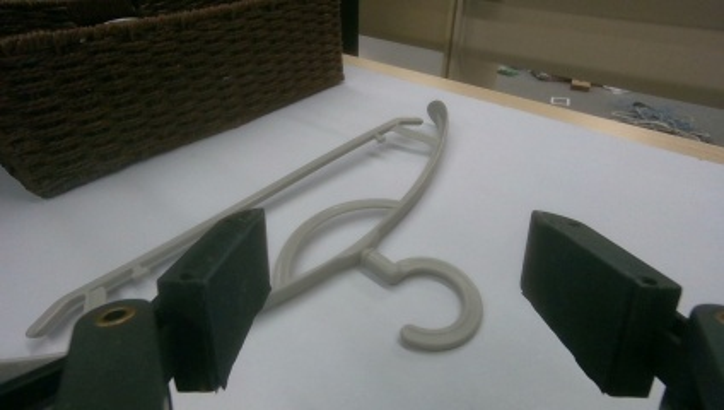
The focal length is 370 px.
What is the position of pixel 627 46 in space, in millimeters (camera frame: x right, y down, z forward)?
(951, -563, 1316)

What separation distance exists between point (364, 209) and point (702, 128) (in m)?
2.16

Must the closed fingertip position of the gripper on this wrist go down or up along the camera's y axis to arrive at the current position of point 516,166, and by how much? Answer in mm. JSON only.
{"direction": "up", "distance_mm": 42}

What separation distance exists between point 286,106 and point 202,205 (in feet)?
0.67

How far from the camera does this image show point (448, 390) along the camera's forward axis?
184 mm

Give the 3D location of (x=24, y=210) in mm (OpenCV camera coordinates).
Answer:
(-282, 5, 308)

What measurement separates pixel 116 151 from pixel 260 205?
157 mm

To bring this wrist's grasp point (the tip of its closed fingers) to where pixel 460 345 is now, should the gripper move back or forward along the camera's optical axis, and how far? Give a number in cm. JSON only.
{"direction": "forward", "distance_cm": 9.0}

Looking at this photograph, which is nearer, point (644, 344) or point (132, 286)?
point (644, 344)

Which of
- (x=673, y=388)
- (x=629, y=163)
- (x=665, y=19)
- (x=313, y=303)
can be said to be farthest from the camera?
(x=665, y=19)

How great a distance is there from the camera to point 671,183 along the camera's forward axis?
1.047 feet

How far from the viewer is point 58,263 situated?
0.26m

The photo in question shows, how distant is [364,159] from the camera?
361mm

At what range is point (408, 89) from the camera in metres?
0.50

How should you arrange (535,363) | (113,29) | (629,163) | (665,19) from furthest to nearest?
(665,19)
(629,163)
(113,29)
(535,363)

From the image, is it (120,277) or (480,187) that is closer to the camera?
(120,277)

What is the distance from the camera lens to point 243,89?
1.353 feet

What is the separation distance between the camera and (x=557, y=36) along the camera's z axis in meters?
1.42

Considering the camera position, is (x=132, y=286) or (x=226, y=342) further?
(x=132, y=286)

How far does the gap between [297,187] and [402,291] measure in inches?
5.60

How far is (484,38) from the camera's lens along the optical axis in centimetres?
159.6

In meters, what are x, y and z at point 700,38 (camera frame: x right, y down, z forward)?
(1.096, -0.537, 1.195)

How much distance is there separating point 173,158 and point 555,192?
0.36 m

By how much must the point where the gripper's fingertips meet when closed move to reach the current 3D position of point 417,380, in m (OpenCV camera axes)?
(0.020, 0.083, 0.076)

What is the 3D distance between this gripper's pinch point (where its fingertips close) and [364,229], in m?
0.17

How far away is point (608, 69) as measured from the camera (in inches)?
54.50

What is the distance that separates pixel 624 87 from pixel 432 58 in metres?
0.79
